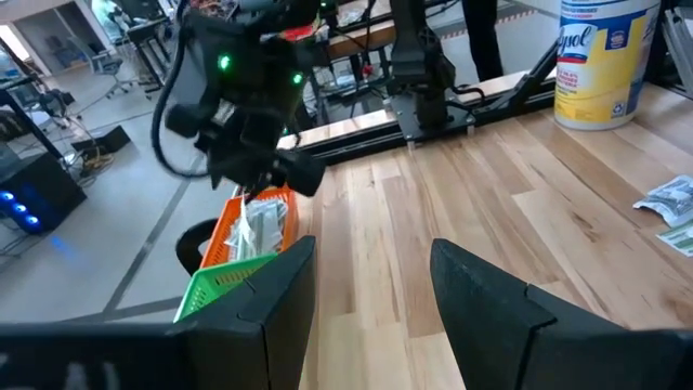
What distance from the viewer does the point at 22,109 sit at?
333.4 centimetres

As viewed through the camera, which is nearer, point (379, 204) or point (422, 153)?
point (379, 204)

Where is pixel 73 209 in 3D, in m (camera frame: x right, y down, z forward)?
(-2.348, 0.098, 2.956)

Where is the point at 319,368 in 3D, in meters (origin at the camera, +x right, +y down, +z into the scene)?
(-0.028, 0.169, 0.346)

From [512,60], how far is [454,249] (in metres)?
3.384

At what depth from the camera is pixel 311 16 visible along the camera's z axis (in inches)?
12.97

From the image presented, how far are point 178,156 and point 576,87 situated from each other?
11.175 feet

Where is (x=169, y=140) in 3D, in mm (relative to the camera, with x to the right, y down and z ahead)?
(-1846, -595, 3594)

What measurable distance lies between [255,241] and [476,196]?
1.004ft

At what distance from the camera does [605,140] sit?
1.643 ft

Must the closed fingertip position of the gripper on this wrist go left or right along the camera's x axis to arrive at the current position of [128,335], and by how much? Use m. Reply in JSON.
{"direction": "left", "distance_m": 0.033}

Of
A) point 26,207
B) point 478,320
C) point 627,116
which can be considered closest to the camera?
point 478,320

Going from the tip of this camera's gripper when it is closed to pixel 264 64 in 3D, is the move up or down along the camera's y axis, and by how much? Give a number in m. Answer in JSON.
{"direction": "up", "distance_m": 0.142}

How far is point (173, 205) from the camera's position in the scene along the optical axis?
8.377 ft

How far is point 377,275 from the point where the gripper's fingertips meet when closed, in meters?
0.322

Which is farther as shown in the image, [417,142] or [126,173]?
[126,173]

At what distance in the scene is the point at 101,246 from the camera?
93.43 inches

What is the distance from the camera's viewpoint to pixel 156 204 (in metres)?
2.648

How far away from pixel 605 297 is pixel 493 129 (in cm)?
35.1

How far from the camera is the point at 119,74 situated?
17.644 ft

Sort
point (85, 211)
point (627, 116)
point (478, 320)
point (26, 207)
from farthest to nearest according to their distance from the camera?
point (85, 211)
point (26, 207)
point (627, 116)
point (478, 320)

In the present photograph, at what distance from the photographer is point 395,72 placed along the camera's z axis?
22.45 inches

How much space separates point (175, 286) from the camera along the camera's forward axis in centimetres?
182.1

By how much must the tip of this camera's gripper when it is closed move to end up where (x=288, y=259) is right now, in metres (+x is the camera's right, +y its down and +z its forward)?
(-0.025, -0.004, -0.022)

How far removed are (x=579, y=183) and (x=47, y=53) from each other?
21.269 feet

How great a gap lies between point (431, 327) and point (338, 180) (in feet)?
1.075

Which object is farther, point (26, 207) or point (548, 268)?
point (26, 207)
